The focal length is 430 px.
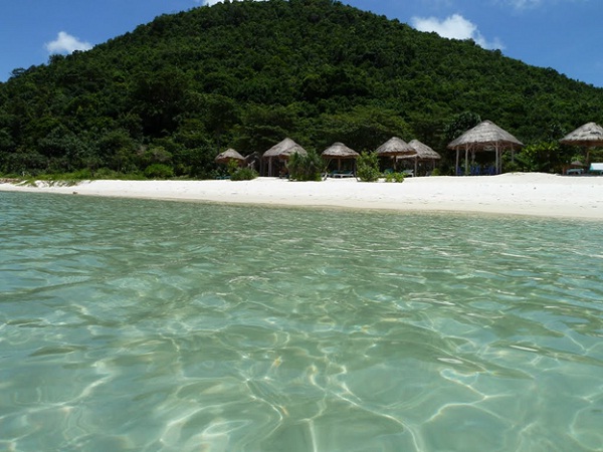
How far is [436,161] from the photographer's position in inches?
1350

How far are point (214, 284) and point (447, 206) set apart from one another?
10.5 m

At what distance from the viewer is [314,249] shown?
6.18m

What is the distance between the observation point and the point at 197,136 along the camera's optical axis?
1740 inches

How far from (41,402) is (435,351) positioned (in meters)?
2.18

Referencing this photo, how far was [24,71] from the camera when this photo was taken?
71.8m

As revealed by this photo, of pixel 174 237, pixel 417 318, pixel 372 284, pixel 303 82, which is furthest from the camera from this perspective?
pixel 303 82

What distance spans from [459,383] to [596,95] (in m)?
61.4

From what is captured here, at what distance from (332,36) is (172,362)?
80108 mm

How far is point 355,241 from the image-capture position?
695 cm

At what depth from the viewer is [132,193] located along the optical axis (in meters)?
21.7

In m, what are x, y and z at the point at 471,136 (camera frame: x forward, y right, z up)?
(25.48, 10.02, 5.29)

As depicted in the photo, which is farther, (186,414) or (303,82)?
(303,82)

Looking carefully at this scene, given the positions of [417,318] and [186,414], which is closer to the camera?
[186,414]

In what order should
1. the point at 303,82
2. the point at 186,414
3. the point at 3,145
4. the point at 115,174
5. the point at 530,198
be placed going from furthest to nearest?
the point at 303,82
the point at 3,145
the point at 115,174
the point at 530,198
the point at 186,414

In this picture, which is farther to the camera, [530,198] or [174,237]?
[530,198]

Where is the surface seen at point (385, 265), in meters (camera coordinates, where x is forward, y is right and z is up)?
(5.12, 0.99, -0.47)

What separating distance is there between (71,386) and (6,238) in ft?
18.9

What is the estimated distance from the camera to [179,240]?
6895 millimetres

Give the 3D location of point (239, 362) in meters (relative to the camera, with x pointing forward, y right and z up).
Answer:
(2.53, -0.36, -0.79)

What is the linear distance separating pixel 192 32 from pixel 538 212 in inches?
3187

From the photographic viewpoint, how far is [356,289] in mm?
4062

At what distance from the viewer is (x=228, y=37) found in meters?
75.3
